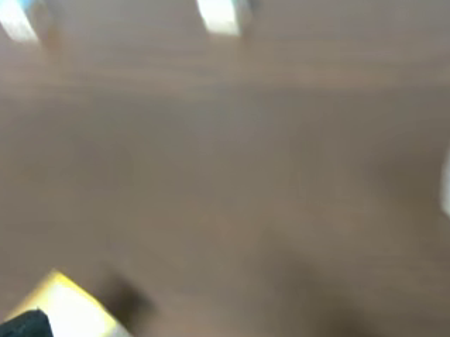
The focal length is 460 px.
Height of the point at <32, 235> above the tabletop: 0.000 m.
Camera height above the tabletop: 0.213 m.
